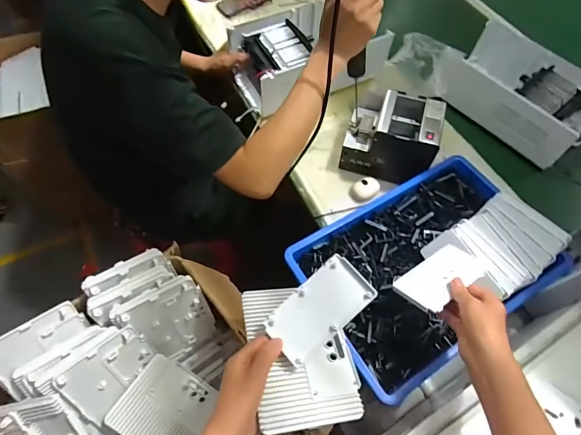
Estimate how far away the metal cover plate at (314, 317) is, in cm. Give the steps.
Edge pixels: (282, 352), (364, 277)
Actual size ~ 14.1 cm
Apparent size = sqrt((364 - 282)**2 + (352 - 277)**2) = 111 px
Focal length ~ 370 px
Depth = focal length * actual size / apparent size = 370 * 14.1 / 111 = 47.0 cm
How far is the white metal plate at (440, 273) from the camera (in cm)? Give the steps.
Edge pixels: (410, 302), (469, 254)
Actual size ~ 11.5 cm
Apparent size = sqrt((469 - 410)**2 + (302 - 254)**2) = 76 px
Depth = focal length * actual size / apparent size = 370 * 11.5 / 76 = 56.0 cm
